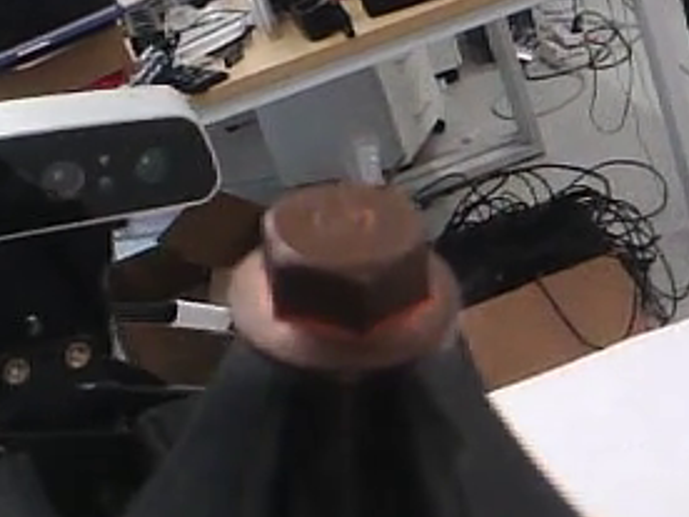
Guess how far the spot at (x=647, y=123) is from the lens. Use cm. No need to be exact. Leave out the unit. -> 305
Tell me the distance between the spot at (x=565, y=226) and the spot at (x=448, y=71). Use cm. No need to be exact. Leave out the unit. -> 151
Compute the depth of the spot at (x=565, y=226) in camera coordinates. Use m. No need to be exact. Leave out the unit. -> 2.26
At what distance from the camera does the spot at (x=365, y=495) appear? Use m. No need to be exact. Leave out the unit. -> 0.11
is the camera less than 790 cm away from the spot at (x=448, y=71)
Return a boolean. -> True
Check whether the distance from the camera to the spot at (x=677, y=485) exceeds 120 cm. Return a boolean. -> False
